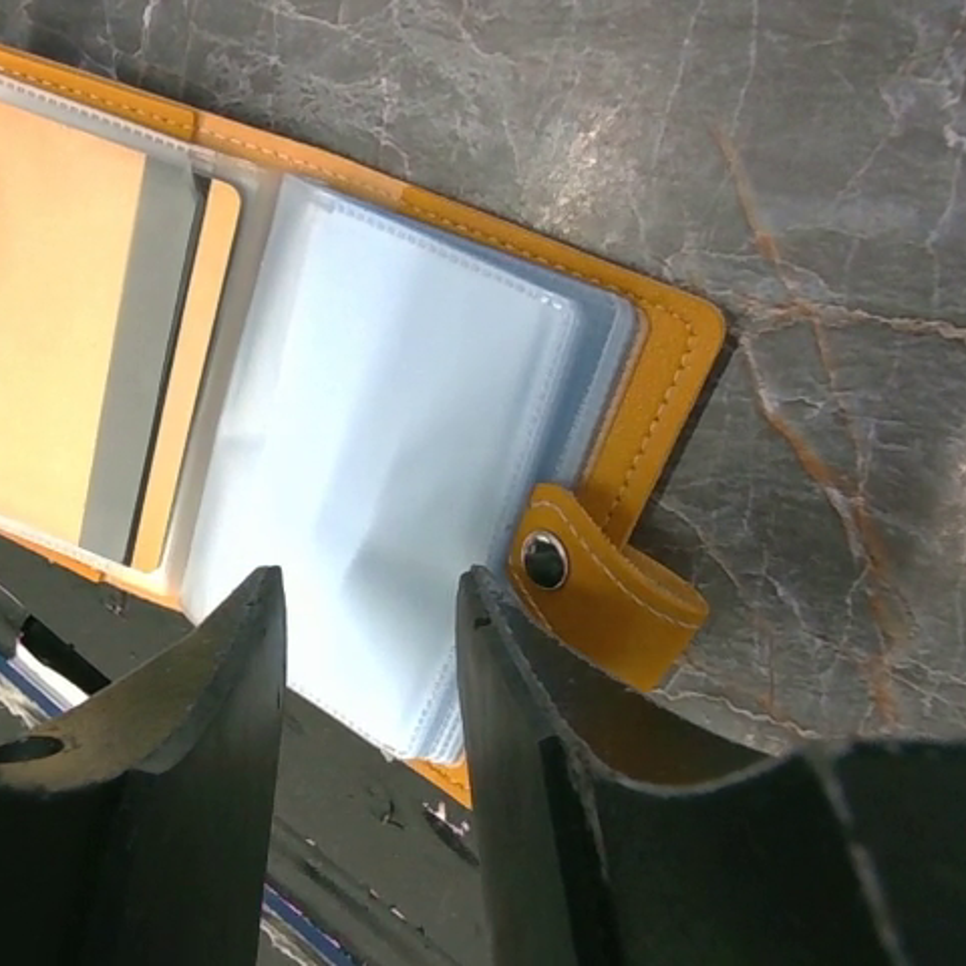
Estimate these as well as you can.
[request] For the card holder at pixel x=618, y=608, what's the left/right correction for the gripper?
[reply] Probably 0.038 meters to the right.
